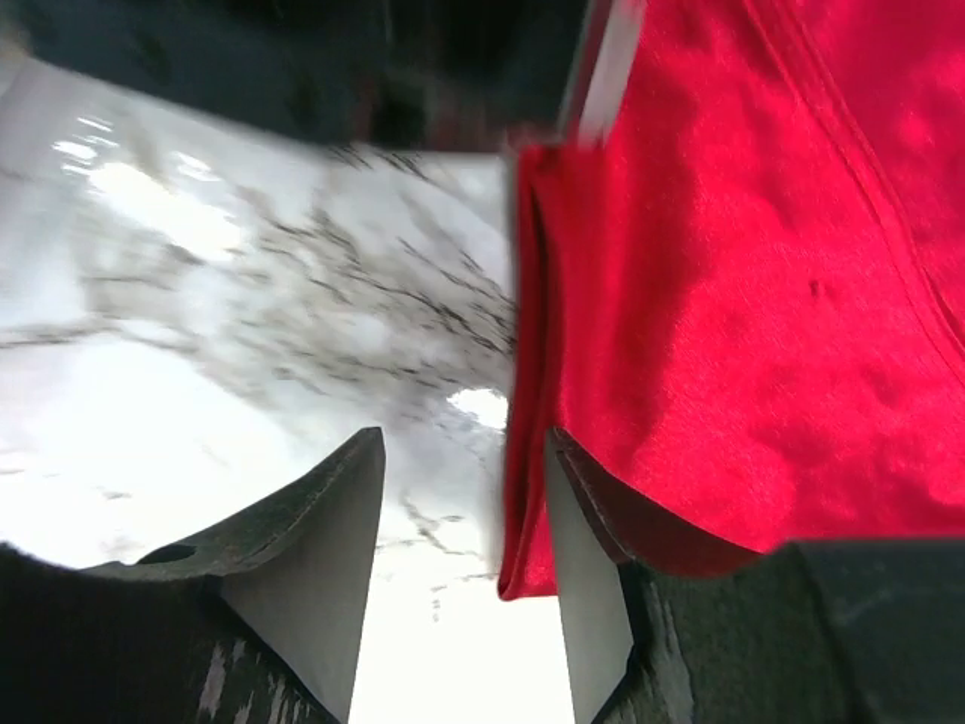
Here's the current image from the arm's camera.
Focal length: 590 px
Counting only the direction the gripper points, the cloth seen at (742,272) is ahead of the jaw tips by 1.6 in.
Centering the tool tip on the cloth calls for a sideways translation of 3.0 in right.
